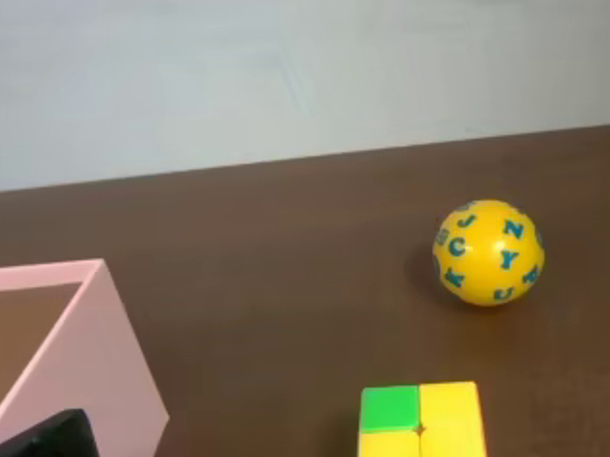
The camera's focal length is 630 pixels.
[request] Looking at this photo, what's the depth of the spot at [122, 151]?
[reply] 65.1 cm
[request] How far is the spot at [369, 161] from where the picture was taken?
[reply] 60.5 cm
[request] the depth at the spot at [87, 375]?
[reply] 27.1 cm
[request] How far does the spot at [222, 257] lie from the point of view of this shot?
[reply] 49.3 cm
